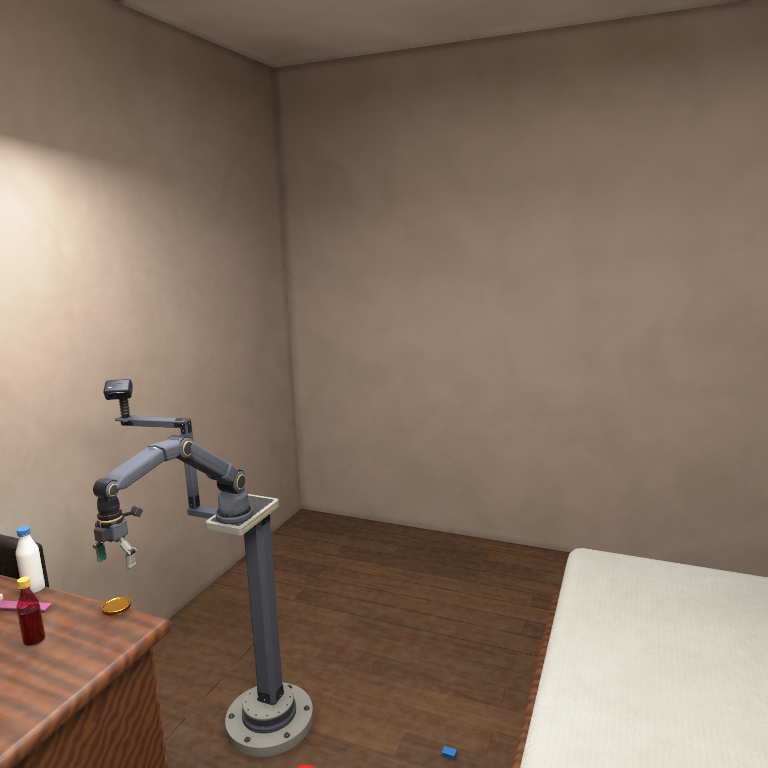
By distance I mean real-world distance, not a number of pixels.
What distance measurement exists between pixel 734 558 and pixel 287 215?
3.406 metres

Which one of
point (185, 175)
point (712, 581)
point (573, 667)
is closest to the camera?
point (573, 667)

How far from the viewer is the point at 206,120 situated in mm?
3317

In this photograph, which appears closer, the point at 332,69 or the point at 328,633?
the point at 328,633

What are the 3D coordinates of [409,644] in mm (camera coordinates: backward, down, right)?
(-3053, 1286, 126)

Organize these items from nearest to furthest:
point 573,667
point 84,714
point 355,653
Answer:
point 84,714 → point 573,667 → point 355,653

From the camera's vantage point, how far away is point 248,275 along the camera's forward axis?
12.364 ft

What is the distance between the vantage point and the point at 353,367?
13.599 ft

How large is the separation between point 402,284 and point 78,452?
82.09 inches

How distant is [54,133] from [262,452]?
2203 millimetres

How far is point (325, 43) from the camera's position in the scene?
11.130 feet

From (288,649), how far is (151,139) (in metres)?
2.560

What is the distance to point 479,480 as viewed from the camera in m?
3.991

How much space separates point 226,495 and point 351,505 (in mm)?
2274

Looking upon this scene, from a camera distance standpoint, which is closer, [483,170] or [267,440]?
[483,170]

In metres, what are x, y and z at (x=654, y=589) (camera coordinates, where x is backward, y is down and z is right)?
(-2.361, 0.785, 1.033)

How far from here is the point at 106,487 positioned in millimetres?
1660

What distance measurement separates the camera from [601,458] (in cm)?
366.1

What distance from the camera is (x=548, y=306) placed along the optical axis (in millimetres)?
3572

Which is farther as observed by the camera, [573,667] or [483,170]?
[483,170]

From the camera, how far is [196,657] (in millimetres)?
3000

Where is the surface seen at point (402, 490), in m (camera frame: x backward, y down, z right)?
(-4.224, 0.728, 0.126)

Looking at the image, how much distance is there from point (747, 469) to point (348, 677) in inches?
93.79
